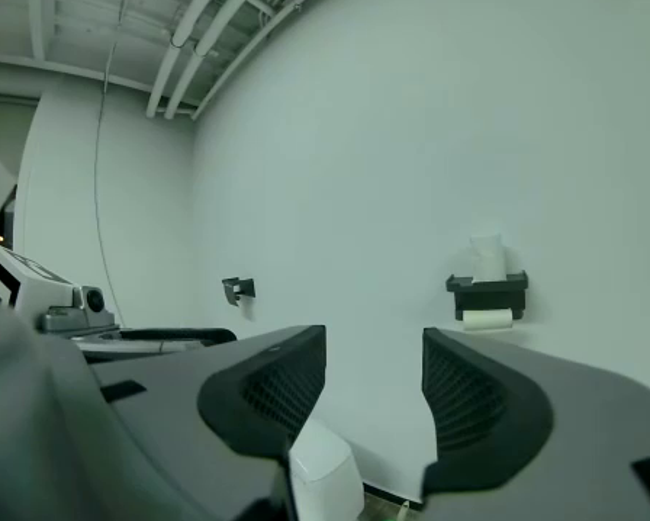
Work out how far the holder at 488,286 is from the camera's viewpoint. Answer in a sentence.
The depth is 37.8 cm.
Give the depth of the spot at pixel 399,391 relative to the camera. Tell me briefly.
About 67.3 cm from the camera.
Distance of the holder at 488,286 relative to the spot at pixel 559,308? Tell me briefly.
Roughly 21.9 cm.
